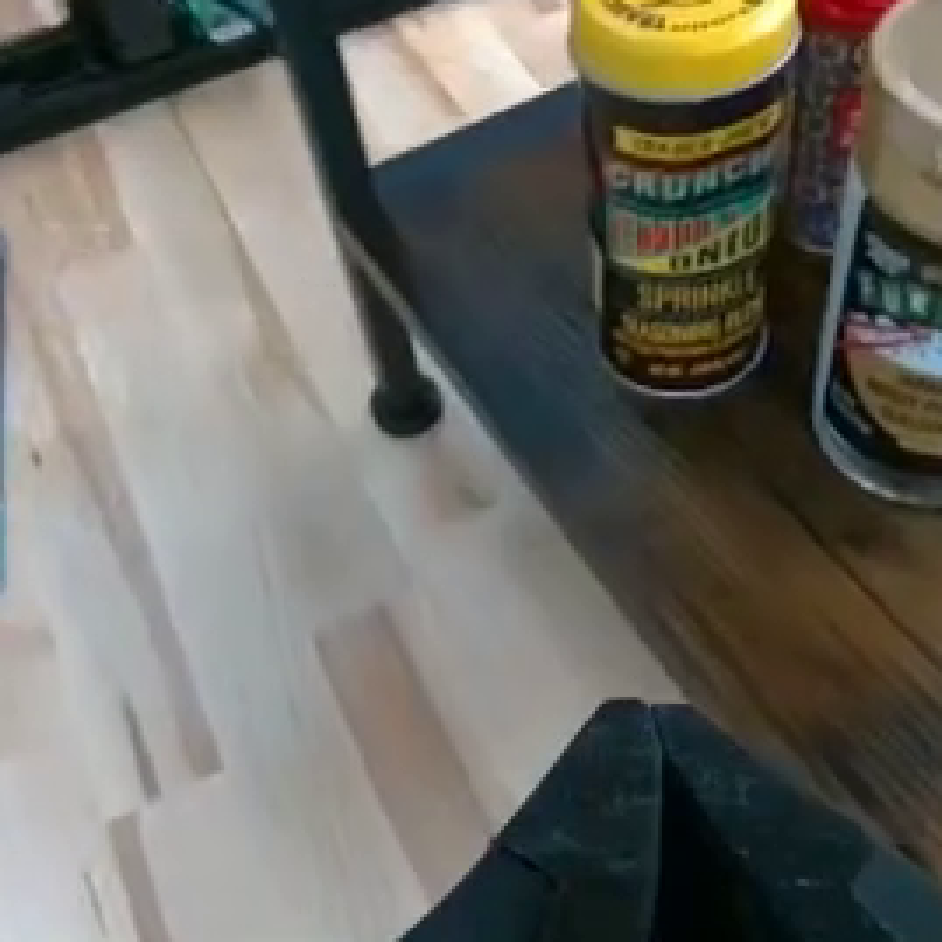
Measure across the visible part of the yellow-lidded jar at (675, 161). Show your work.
Real size ≈ 4.4 cm
Edges: (590, 161), (782, 161)
Apparent size = 782 − 590 = 192 px
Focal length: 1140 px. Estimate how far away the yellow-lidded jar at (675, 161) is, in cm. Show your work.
Depth = focal length × real size ÷ apparent size = 1140 × 4.4 ÷ 192 = 26.1 cm
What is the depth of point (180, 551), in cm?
44.5
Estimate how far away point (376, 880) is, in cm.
36.6
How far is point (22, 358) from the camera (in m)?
0.512
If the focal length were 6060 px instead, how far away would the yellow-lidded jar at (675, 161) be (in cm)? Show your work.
Depth = focal length × real size ÷ apparent size = 6060 × 4.4 ÷ 192 = 138.9 cm
